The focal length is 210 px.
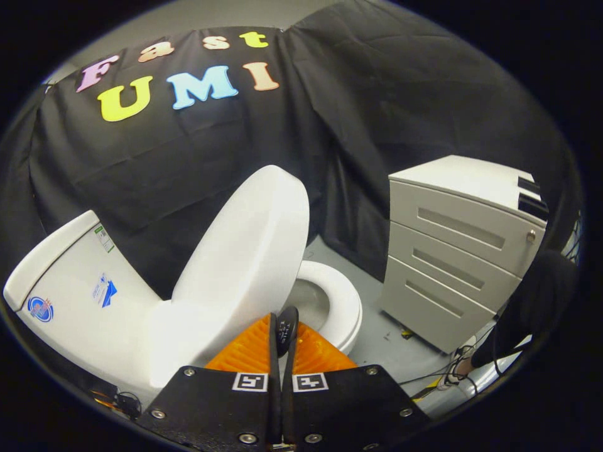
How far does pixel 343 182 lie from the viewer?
1082mm

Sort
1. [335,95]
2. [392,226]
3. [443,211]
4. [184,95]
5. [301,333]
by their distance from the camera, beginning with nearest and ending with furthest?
[301,333] → [443,211] → [392,226] → [184,95] → [335,95]

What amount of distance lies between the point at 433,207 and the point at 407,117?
72.3cm

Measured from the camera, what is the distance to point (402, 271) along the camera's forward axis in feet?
1.520

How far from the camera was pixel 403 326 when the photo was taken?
0.541 metres

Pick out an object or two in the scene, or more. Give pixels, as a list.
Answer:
- tank (71, 289)
- drawer cabinet (460, 251)
- toilet lid (247, 251)

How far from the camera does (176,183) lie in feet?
2.603

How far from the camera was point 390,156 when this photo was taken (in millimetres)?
896

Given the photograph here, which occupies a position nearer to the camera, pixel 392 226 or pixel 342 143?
pixel 392 226

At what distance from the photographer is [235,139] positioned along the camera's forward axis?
2.926 feet

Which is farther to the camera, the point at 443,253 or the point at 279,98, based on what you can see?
the point at 279,98

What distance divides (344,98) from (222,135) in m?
0.682

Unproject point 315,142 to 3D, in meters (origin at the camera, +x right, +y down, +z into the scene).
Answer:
(0.088, -0.544, 1.084)

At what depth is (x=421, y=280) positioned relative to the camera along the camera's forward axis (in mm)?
411

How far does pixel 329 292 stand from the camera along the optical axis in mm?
361

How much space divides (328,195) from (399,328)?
0.869 metres

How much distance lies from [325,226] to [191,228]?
747mm

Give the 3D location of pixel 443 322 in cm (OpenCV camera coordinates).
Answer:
(36.2, 26.4, 36.2)
